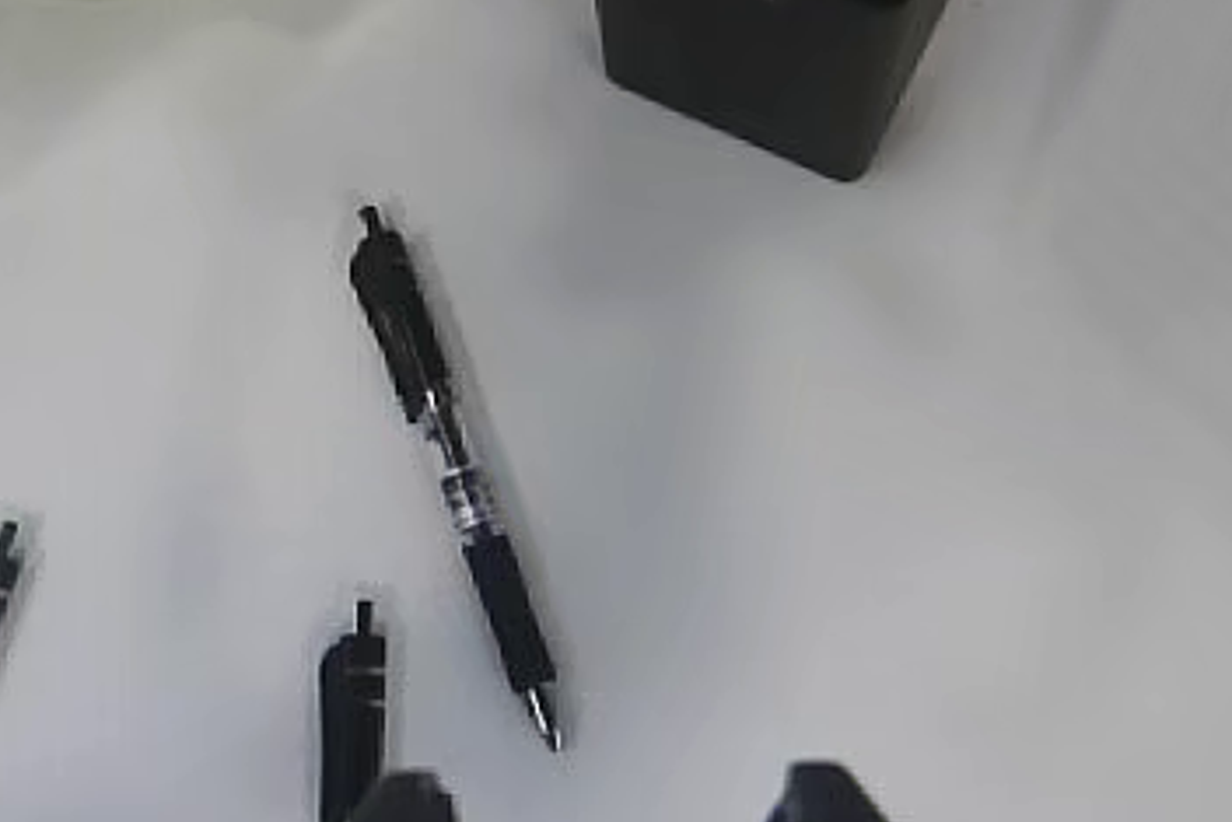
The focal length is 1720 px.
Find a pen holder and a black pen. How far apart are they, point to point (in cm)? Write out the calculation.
Pen holder: at (733, 36), depth ≈ 39.0 cm
Black pen: at (383, 278), depth ≈ 43.9 cm
Gap across the image ≈ 9.9 cm
Depth gap = 43.9 − 39.0 = 4.9 cm
Total distance = √(gap across the image² + depth gap²) = √(9.9² + 4.9²) = 11.0 cm
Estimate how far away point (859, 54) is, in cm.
37.0
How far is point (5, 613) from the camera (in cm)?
43.5
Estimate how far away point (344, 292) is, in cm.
44.7
